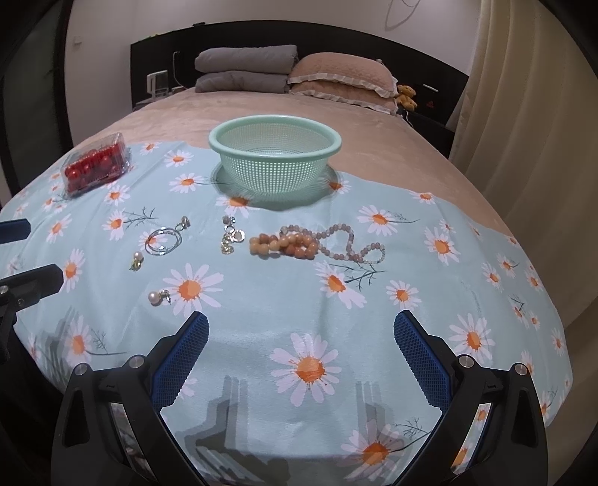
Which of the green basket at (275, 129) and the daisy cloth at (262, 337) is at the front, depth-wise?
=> the daisy cloth
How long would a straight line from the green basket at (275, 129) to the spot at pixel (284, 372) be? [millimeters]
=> 411 mm
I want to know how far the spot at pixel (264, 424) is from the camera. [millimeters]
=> 135 mm
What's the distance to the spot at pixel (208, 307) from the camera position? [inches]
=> 7.7 in
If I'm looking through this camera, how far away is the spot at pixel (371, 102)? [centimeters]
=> 113.9 cm
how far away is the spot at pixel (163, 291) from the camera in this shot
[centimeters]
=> 19.6 cm
